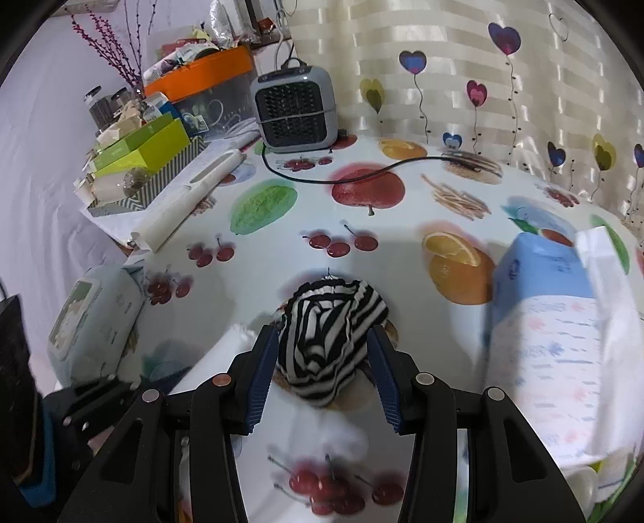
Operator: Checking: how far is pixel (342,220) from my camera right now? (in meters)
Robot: around 0.238 meters
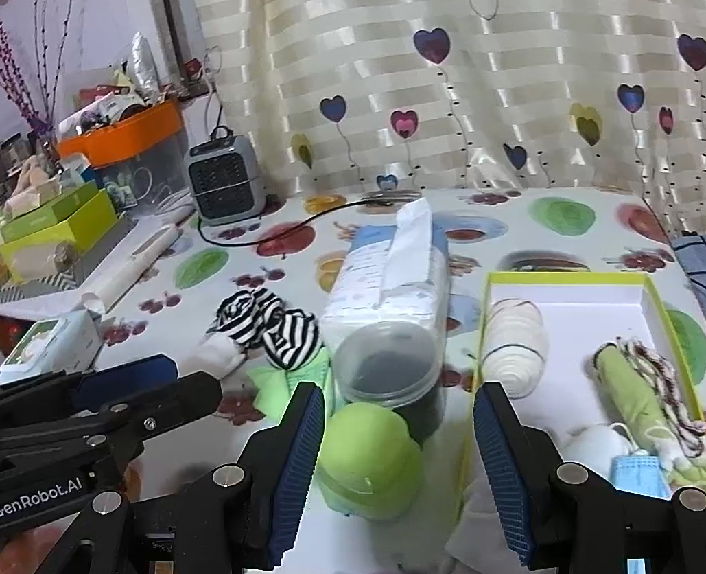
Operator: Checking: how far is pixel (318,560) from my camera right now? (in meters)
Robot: around 0.217 meters
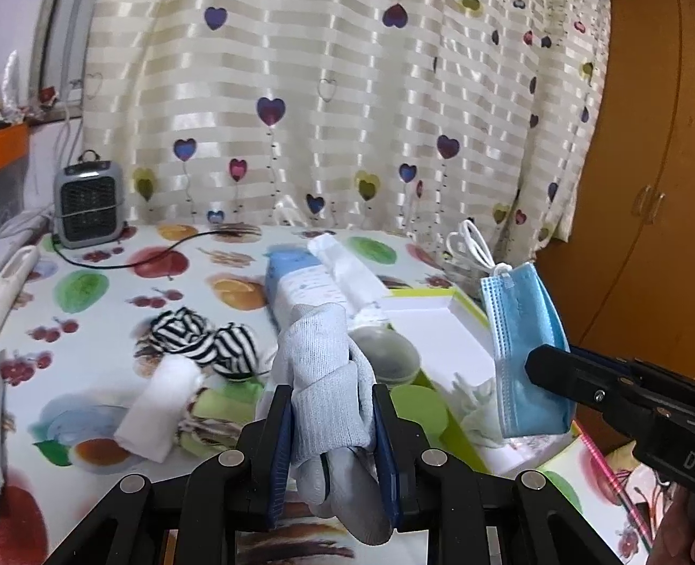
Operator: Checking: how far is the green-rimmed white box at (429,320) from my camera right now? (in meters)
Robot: around 0.447 meters
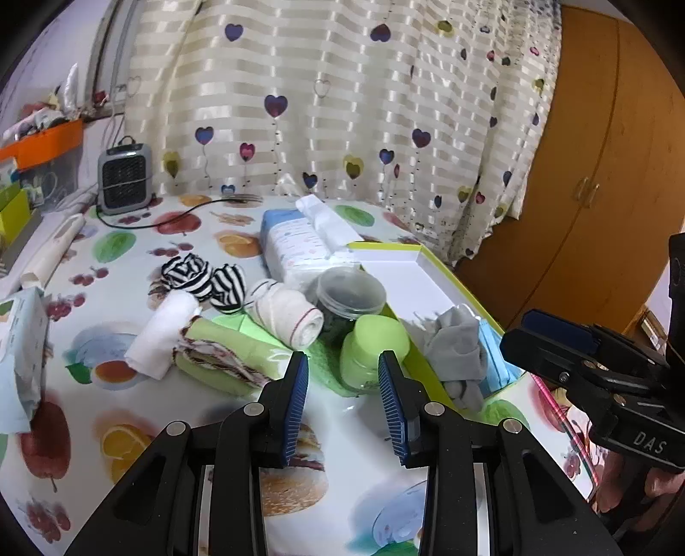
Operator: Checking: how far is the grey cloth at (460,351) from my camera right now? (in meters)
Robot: around 0.216 meters
